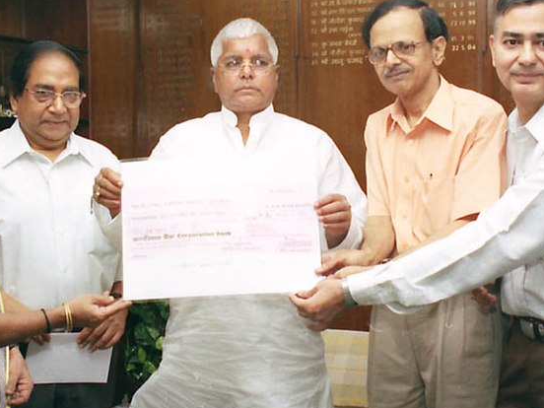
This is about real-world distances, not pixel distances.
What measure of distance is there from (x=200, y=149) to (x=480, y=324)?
0.97 m

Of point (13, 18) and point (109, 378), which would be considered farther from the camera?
point (13, 18)

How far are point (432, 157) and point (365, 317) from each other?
1.70 m

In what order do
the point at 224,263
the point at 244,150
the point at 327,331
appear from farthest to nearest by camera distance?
the point at 327,331
the point at 244,150
the point at 224,263

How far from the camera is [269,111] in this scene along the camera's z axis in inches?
91.8

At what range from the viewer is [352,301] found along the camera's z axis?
1983 millimetres

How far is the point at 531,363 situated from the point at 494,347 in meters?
0.20

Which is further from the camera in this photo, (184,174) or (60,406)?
(60,406)

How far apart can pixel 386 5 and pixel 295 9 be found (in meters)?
1.71

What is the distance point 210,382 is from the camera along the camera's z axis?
2.19 m

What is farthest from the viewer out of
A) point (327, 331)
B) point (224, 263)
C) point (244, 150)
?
point (327, 331)

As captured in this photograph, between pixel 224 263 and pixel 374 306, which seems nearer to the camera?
pixel 224 263

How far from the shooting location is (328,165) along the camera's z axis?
7.62ft

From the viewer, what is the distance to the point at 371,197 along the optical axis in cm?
232

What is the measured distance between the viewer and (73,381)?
2282mm

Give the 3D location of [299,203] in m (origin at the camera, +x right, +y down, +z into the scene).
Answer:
(0.07, 0.00, 1.95)

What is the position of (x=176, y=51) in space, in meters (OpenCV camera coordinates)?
(-0.53, -0.84, 4.13)

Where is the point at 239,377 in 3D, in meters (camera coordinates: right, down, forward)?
(-0.09, 0.50, 2.18)

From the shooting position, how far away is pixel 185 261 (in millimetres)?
1943

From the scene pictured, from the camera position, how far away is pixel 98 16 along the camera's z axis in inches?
162

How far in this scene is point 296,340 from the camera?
7.23ft

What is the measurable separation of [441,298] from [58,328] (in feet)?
3.16

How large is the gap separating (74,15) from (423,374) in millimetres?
2921
